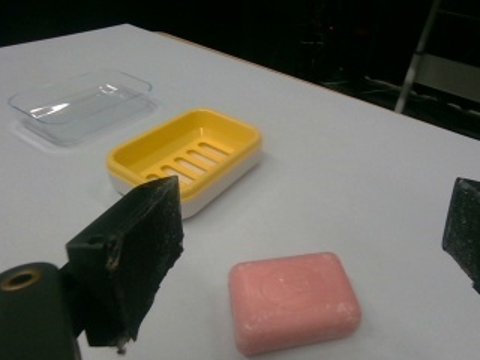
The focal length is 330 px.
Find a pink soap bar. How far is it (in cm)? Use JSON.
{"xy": [293, 296], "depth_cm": 19.7}
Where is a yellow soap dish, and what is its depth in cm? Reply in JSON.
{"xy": [201, 147], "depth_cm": 34.1}
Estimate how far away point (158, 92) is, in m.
0.456
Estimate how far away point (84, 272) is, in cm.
6.1
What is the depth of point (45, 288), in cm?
5.6
